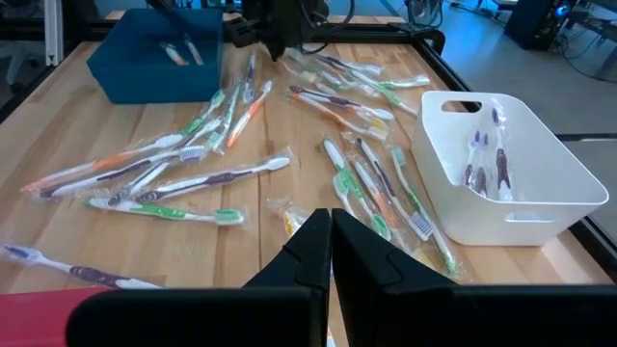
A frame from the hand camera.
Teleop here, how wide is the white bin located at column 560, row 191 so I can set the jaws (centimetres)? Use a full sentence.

The true width of the white bin located at column 560, row 191 is 21.1cm.

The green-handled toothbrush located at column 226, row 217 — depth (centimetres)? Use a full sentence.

The camera is separated from the green-handled toothbrush located at column 226, row 217 by 33.7cm.

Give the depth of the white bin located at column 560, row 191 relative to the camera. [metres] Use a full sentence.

From where the picture was taken, the white bin located at column 560, row 191 is about 0.329m away.

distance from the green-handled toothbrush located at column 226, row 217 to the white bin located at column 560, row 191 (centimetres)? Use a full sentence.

The actual distance between the green-handled toothbrush located at column 226, row 217 and the white bin located at column 560, row 191 is close to 35.7cm.

